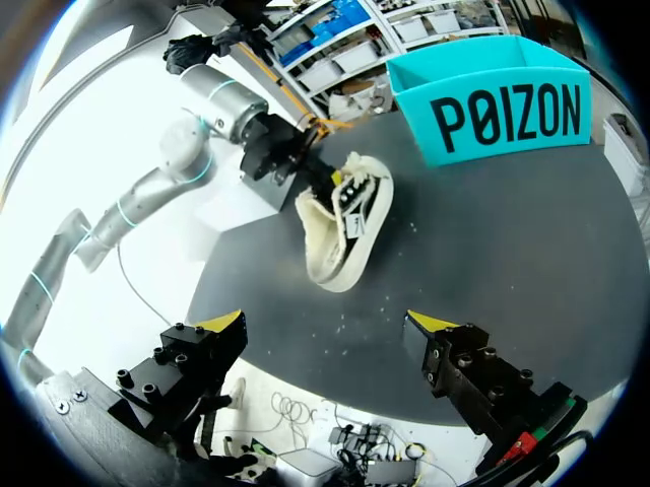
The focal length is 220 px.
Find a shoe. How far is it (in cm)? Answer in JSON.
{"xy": [340, 228], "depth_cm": 30.1}
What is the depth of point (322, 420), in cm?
76.7
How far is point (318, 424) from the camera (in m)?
0.774
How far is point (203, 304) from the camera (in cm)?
59.3
